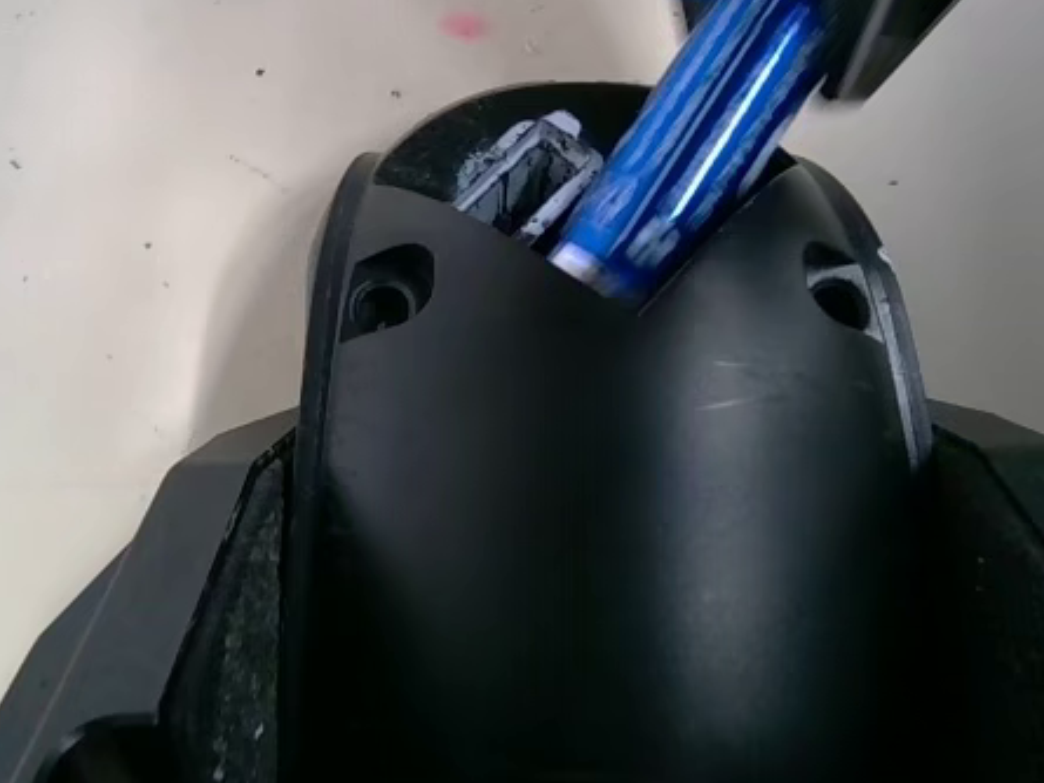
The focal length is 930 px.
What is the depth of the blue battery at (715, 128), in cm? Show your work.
Real size ≈ 1.3 cm
Edges: (654, 89), (766, 162)
Apparent size = √((766 - 654)² + (162 - 89)²) = 134 px
Distance = focal length × real size / apparent size = 930 × 1.3 / 134 = 9.0 cm
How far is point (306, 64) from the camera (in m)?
0.126
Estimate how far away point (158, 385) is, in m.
0.107
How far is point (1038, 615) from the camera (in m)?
0.064
